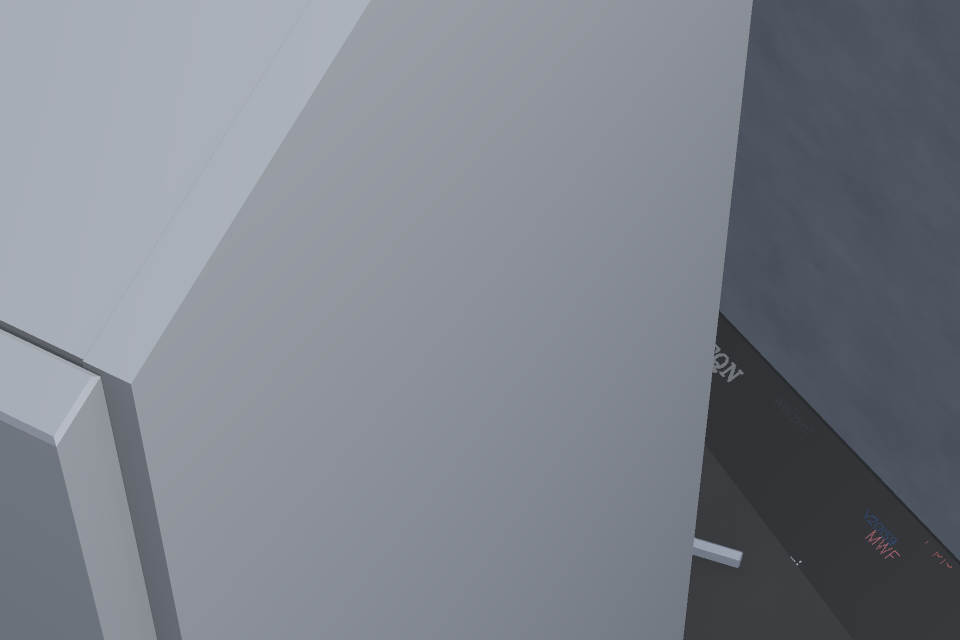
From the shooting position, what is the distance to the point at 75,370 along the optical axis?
60.8cm

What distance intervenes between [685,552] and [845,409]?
0.994m

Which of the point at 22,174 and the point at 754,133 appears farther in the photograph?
the point at 754,133

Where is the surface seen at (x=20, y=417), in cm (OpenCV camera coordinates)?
(-7.3, 1.6, 60.5)

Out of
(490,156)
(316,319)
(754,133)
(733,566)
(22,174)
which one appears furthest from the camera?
(754,133)

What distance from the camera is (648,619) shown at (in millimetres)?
1225

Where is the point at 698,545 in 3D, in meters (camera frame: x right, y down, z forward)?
(0.080, 0.083, 1.392)

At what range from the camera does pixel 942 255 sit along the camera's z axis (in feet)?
6.484

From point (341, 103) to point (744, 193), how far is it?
59.38 inches

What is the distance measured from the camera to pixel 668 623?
1.270 meters

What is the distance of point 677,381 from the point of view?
3.552 feet

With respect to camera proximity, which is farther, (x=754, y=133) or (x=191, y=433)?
(x=754, y=133)

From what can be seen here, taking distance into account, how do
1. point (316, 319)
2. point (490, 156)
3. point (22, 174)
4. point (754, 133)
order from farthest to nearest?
point (754, 133) > point (490, 156) > point (316, 319) > point (22, 174)

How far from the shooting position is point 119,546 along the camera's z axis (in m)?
0.659

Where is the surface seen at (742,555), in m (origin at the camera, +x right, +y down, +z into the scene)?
(0.096, 0.086, 1.393)

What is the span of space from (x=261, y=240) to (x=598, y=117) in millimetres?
212

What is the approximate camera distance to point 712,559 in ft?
4.567

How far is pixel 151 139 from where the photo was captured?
2.060 feet

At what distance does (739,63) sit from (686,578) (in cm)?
33.5

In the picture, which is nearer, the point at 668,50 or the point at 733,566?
the point at 668,50

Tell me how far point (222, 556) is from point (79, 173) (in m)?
0.106

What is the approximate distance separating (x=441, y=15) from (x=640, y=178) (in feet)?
0.763

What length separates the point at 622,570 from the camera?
1.135 m
